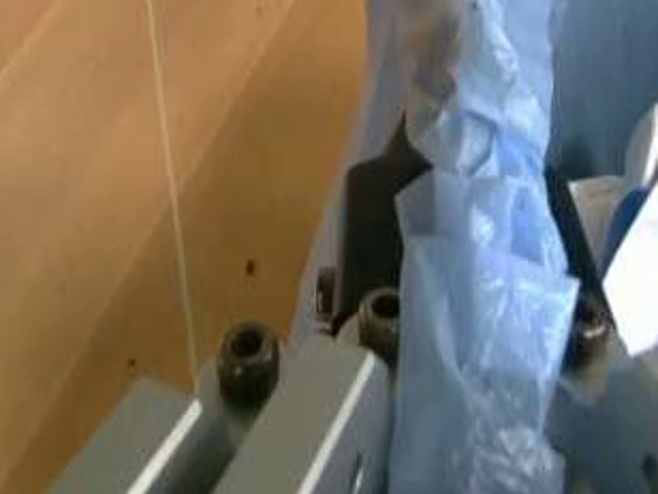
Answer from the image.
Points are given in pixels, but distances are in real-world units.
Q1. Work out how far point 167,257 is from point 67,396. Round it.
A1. It comes to 8 centimetres.

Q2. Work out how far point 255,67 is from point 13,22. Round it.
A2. It comes to 18 centimetres.

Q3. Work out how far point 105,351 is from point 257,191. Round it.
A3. It comes to 12 centimetres.

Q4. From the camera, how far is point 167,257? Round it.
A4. I'd estimate 46 centimetres.

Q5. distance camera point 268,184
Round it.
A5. Close to 47 centimetres.

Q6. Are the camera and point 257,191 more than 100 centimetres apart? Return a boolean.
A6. False

